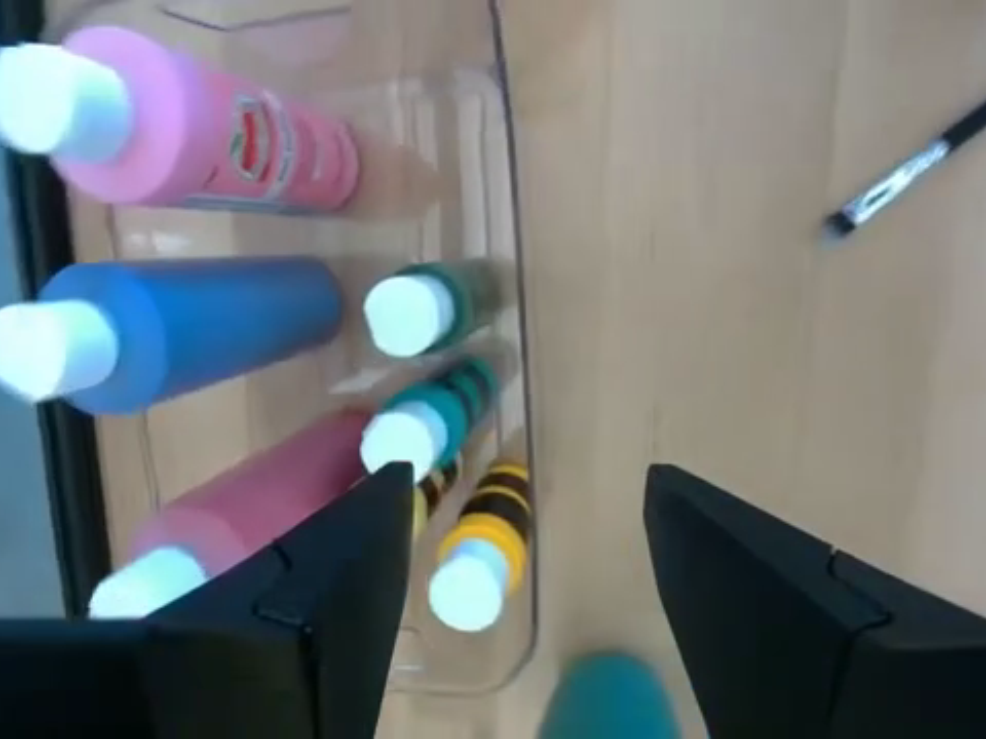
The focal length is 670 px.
How far sideways must you move the gripper to be aligned with the pink bottle at 196,132 (cm)? Digits only. Positive means right.
-9.1
Moving forward 5 cm along where it's aimed, does the hand stay short of the pink bottle at 196,132? Return a boolean.
True
Tell me whether the hand should shift up or down, as the wrist camera sees it, to point at the pink bottle at 196,132.
up
